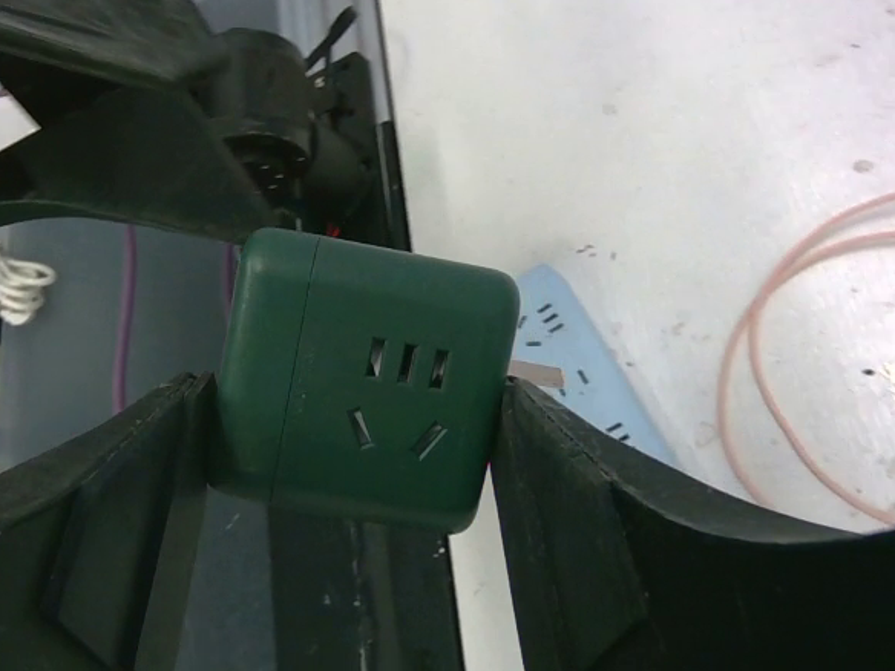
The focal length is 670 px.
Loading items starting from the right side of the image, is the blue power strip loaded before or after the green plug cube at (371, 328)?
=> Before.
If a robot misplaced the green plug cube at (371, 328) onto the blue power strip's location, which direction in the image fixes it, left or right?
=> Left.
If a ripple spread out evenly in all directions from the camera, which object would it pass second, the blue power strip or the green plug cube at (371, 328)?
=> The blue power strip.
